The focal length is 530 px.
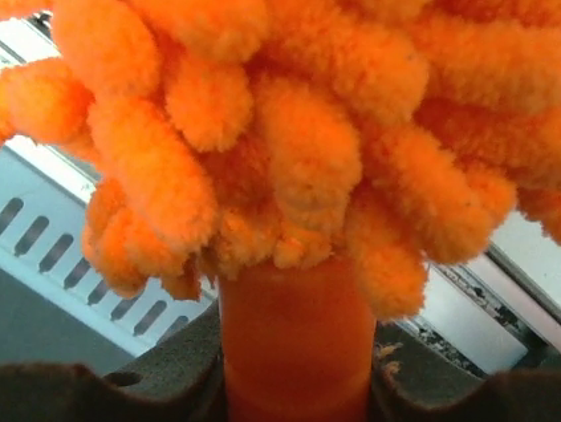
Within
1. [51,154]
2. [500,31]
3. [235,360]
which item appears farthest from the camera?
[51,154]

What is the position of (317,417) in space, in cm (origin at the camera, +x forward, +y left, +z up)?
(7.8, -0.6, -3.1)

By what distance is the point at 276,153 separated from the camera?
5.7cm

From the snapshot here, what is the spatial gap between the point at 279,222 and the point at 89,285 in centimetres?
16.6

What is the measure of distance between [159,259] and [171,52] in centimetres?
2.4

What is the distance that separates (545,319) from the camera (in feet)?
0.781

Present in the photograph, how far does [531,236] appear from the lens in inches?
8.97

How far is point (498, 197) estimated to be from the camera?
0.060 metres

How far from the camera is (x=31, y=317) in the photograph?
21.2 cm

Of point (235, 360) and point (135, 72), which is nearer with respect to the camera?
point (135, 72)

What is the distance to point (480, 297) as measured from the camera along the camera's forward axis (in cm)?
23.5

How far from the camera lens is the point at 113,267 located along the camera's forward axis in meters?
0.067

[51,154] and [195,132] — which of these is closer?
[195,132]

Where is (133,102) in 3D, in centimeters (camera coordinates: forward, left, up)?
(5.7, 1.6, 1.2)

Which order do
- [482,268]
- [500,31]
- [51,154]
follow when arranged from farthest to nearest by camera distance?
[482,268] → [51,154] → [500,31]

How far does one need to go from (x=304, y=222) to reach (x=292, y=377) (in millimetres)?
27

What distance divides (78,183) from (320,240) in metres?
0.157

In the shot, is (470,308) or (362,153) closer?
(362,153)

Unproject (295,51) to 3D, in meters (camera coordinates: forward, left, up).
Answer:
(0.054, -0.002, 0.016)

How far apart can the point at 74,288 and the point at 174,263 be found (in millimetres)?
163

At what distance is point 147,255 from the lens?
0.064m

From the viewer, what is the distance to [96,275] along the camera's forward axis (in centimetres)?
20.9
